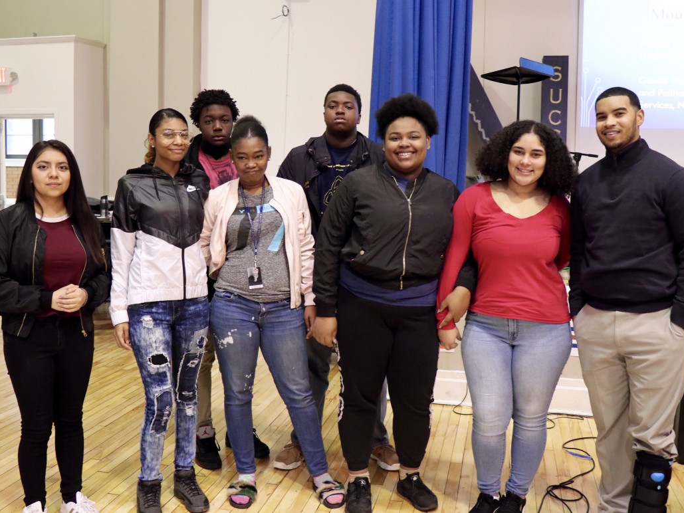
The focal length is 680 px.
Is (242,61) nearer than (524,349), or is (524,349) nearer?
(524,349)

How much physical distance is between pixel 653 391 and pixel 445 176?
1.78 meters

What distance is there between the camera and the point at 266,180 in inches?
105

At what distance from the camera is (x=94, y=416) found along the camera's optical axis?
3.67 metres

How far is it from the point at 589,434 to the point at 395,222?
179 cm

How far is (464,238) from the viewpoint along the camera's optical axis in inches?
94.5

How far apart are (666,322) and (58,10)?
7.70 metres

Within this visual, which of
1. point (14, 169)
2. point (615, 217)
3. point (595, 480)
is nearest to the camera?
point (615, 217)

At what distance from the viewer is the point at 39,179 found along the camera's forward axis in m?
2.35

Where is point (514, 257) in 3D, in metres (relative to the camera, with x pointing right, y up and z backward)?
(0.59, 0.00, -2.30)

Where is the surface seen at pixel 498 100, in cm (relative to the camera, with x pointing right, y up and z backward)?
(137, 138, -592)

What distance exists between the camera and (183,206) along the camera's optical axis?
250 centimetres

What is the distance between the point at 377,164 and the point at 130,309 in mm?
1052

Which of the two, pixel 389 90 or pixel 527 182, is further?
pixel 389 90

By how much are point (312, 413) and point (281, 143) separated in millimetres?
3545

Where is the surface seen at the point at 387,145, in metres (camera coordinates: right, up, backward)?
(0.17, 0.41, -2.46)

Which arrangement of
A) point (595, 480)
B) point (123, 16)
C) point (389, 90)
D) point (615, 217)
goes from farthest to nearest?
point (123, 16) > point (389, 90) > point (595, 480) > point (615, 217)

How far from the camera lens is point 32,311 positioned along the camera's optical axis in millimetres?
2270

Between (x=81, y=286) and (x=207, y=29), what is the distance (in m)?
4.32

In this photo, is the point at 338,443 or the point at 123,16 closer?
the point at 338,443

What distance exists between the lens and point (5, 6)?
798cm

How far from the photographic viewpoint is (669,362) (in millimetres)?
2226

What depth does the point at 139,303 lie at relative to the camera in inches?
95.0
